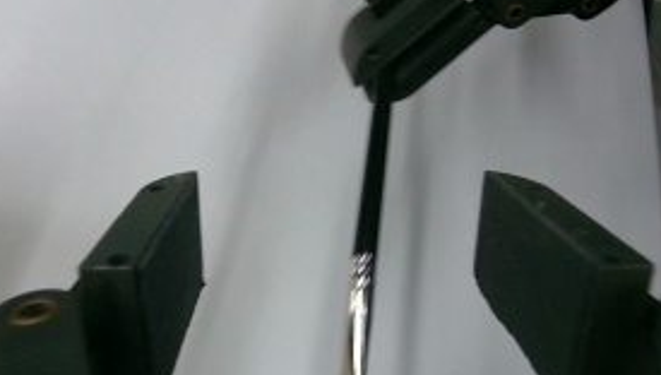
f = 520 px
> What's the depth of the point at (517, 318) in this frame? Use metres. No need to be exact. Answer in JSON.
{"answer_m": 0.09}
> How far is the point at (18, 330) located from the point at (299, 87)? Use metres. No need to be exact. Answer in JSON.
{"answer_m": 0.20}
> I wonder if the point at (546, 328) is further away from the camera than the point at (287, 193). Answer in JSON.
{"answer": false}
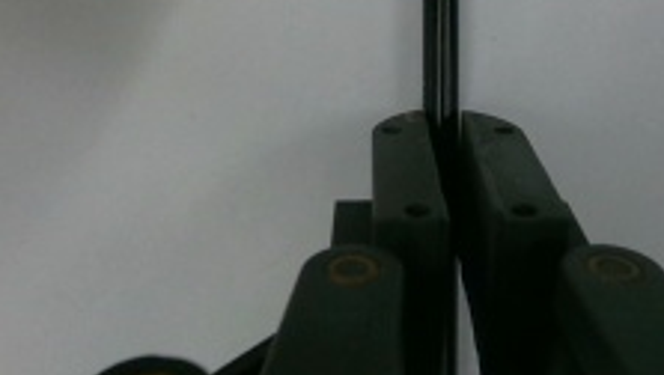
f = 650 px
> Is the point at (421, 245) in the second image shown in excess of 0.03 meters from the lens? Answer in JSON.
{"answer": true}
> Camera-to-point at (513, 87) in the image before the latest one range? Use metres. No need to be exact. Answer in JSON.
{"answer_m": 0.25}
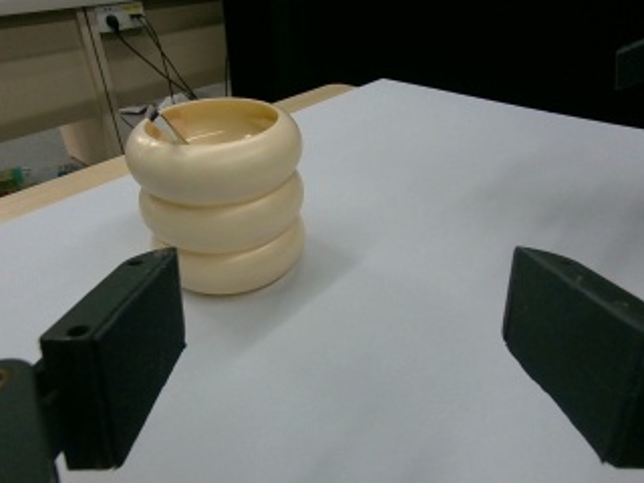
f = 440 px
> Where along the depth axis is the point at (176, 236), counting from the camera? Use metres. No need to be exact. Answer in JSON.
{"answer_m": 0.25}
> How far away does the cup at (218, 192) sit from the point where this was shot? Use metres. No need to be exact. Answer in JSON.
{"answer_m": 0.23}
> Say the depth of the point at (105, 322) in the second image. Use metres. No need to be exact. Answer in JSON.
{"answer_m": 0.12}
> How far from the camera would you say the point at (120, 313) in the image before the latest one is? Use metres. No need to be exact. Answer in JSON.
{"answer_m": 0.12}
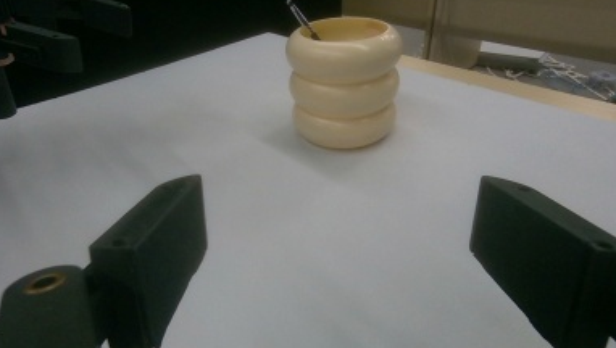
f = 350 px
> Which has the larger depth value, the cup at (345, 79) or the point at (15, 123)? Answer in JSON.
{"answer": "point at (15, 123)"}
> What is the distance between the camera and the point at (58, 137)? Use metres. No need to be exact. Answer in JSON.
{"answer_m": 0.38}
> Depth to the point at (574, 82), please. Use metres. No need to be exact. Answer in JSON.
{"answer_m": 1.88}
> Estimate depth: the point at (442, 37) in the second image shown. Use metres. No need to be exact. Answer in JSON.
{"answer_m": 0.11}
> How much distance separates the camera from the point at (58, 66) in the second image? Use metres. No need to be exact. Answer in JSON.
{"answer_m": 0.11}
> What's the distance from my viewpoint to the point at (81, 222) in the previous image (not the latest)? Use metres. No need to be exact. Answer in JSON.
{"answer_m": 0.35}
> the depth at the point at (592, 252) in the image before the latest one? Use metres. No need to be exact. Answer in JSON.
{"answer_m": 0.32}
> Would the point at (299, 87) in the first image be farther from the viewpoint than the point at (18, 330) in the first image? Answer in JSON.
{"answer": true}
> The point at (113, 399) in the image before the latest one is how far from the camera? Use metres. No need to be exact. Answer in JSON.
{"answer_m": 0.07}
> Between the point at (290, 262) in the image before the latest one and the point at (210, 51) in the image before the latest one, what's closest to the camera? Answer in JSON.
{"answer": "point at (290, 262) in the image before the latest one"}
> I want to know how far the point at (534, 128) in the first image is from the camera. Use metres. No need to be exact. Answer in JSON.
{"answer_m": 0.24}
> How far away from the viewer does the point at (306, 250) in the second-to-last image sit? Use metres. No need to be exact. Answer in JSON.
{"answer_m": 0.32}
